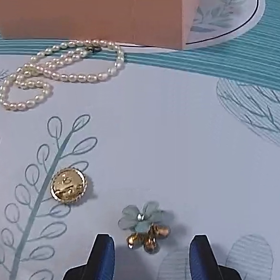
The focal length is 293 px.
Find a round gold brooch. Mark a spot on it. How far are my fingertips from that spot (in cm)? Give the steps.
Where the fingertips would meet: at (153, 253), depth ≈ 12.9 cm
Round gold brooch: at (69, 186), depth ≈ 14.4 cm
Forward = object depth − fingertip depth = 14.4 − 12.9 = 1.5 cm
Right of the fingertips ≈ -4.2 cm
Down from the fingertips ≈ -3.0 cm
Straight-line distance = √(forward² + right² + down²) = √(1.5² + (-4.2)² + (-3.0)²) = 5.4 cm
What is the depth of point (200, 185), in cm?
14.6
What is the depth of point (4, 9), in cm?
18.8
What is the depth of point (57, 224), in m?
0.14
